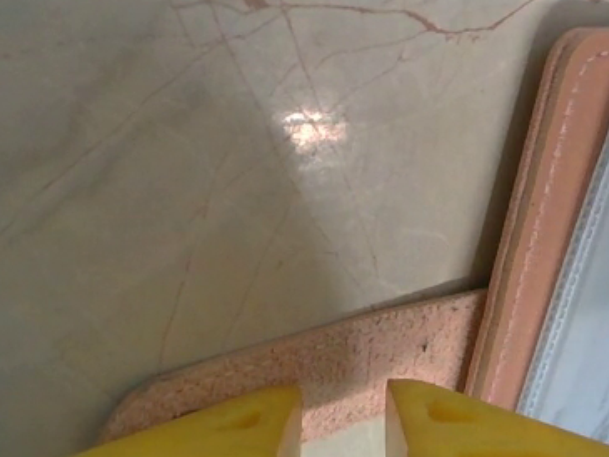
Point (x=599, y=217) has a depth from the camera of 0.10 meters.
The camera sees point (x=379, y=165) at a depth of 0.08 meters.
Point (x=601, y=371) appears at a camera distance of 0.12 meters.
